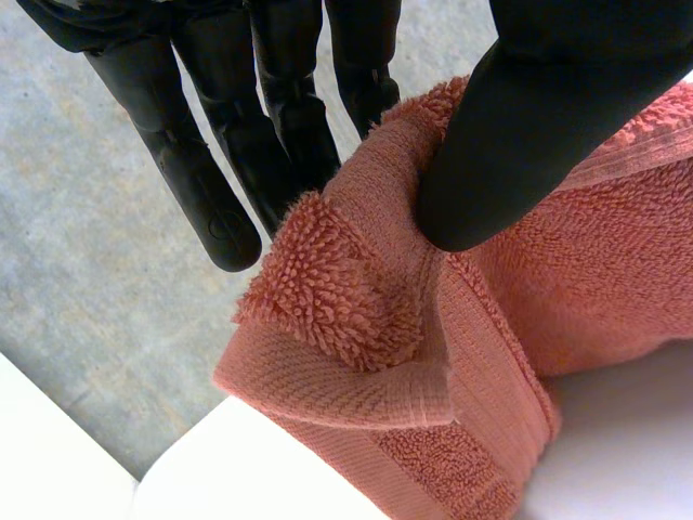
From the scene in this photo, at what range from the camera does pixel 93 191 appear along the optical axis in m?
0.574

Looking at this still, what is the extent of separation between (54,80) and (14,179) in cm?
13.8

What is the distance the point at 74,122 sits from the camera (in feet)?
1.827

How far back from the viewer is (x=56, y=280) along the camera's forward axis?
57.6 centimetres

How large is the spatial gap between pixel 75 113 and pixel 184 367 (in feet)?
1.264

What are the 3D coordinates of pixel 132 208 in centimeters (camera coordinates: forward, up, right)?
(59.2, 7.7, -30.1)

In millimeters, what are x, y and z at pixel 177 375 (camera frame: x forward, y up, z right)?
(645, -170, -260)

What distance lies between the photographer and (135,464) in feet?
2.115

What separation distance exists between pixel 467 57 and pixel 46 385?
84.1cm

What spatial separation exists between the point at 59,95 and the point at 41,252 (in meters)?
0.208

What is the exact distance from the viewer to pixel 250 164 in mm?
128

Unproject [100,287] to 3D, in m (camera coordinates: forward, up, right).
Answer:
(0.593, -0.034, -0.348)

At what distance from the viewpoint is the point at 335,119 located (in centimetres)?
69.4

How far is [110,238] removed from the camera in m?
0.589

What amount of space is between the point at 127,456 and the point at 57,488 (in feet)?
0.451

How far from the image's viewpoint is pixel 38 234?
562 millimetres

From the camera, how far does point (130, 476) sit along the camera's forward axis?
2.065 ft

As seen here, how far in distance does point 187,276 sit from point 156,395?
7.45 inches
